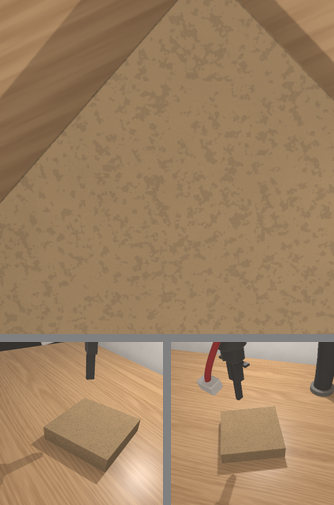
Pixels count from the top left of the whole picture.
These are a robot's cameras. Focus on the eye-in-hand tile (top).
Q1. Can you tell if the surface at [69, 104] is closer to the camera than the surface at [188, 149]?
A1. No.

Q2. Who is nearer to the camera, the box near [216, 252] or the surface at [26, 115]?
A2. The box near [216, 252].

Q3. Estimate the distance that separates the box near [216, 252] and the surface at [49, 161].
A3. Roughly 0.077 metres.

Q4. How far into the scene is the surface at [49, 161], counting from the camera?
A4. Roughly 0.212 metres.

